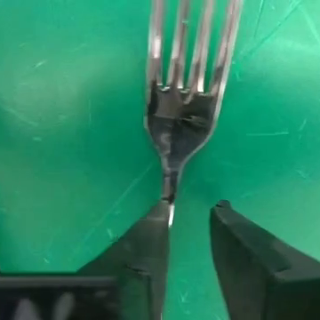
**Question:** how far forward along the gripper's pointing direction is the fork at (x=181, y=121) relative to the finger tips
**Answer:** Looks like 1.5 cm.

